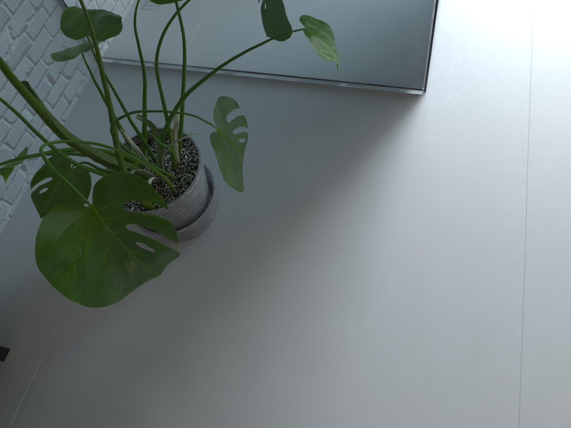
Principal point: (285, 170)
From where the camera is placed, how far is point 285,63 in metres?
1.88

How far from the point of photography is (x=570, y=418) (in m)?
1.24

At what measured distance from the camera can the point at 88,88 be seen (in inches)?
83.0

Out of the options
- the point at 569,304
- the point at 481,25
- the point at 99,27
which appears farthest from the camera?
the point at 481,25

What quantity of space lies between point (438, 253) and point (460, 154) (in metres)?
0.37

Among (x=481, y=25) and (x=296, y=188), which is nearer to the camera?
(x=296, y=188)

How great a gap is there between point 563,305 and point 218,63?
4.77ft

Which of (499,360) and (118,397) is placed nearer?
(499,360)

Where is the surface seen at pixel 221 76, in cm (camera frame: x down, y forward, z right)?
(-39, 203, -26)

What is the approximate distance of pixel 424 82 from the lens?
6.06 feet

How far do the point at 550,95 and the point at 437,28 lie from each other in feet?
1.66

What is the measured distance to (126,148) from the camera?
1.30 m

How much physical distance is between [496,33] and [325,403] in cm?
148

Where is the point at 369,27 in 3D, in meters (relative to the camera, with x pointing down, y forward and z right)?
(-0.47, 1.61, 0.28)

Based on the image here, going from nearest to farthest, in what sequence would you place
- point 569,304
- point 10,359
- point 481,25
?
1. point 569,304
2. point 10,359
3. point 481,25

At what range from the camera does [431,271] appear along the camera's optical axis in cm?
148

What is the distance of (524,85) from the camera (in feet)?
5.81

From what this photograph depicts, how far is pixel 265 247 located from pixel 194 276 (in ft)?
0.81

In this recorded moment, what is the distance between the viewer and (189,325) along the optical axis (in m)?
1.52

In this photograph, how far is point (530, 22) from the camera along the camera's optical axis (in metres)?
1.92

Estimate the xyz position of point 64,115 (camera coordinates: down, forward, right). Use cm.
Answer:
(-22, 202, -91)

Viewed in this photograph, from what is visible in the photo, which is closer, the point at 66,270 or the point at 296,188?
the point at 66,270

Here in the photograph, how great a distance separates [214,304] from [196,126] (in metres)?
0.71
